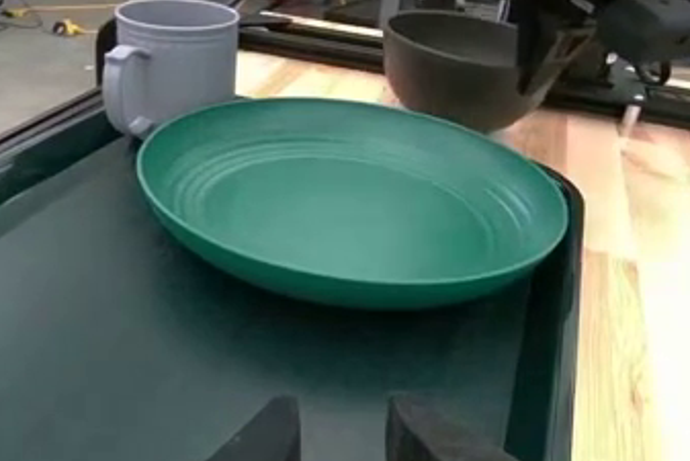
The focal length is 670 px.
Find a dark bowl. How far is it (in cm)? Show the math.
Position in the image: (451, 78)
Endpoints: (384, 50), (517, 84)
Apparent span = √((517 − 384)² + (84 − 50)²) = 137 px
Physical span ≈ 10.4 cm
Distance from the camera = focal length × physical span ÷ apparent span = 670 × 10.4 ÷ 137 = 50.9 cm
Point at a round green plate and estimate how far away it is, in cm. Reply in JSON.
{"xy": [355, 203], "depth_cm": 43.1}
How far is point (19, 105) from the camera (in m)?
2.713
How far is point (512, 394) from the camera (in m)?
0.301
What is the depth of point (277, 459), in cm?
7.9
